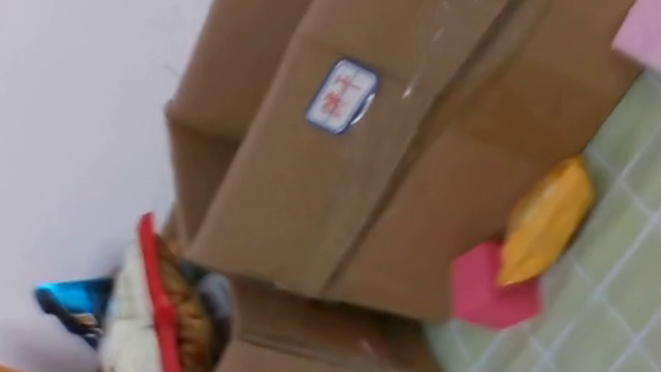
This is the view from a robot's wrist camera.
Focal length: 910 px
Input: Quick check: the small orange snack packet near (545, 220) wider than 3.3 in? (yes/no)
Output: no
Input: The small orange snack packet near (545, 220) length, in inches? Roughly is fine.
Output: 3 in
